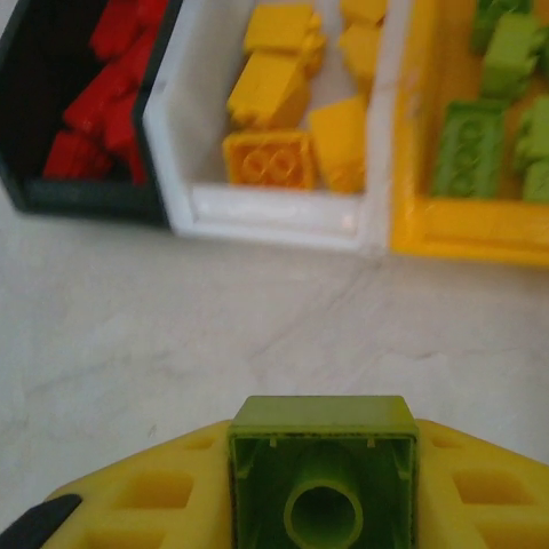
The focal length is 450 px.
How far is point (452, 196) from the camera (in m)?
0.236
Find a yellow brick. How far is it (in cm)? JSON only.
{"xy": [271, 94], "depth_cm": 25.8}
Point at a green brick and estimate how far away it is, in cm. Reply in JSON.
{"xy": [470, 149], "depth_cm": 23.8}
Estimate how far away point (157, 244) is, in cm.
29.0
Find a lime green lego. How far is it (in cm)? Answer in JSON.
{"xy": [325, 466], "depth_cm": 7.1}
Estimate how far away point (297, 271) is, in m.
0.260
